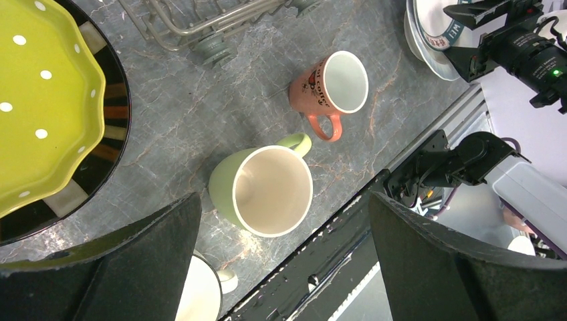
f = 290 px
**Question:** After turning the picture upside down, would the salmon-pink mug at pixel (x=313, y=100) end up nearer the top edge than the light-green mug at pixel (x=261, y=183)?
**Answer:** no

**Question:** Does the lime-green dotted plate at pixel (x=52, y=76) appear somewhere other than right of the photo's centre?
**Answer:** yes

**Question:** Which of the image's two halves, left or right, should you print if you want the part of the lime-green dotted plate at pixel (x=52, y=76) out of the print?
**Answer:** right

